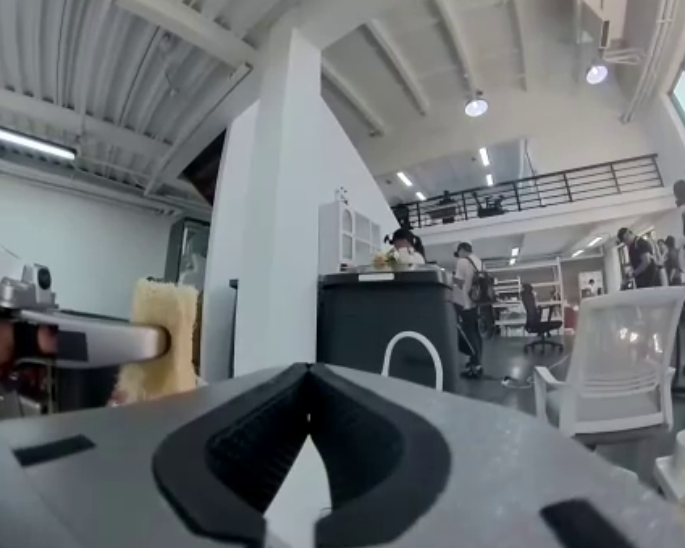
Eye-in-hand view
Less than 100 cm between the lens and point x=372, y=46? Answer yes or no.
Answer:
No
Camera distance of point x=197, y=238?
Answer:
226.4 cm
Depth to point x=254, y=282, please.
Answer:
83.4 cm
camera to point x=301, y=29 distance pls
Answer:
95.5 cm
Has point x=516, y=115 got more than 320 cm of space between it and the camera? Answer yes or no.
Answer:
Yes
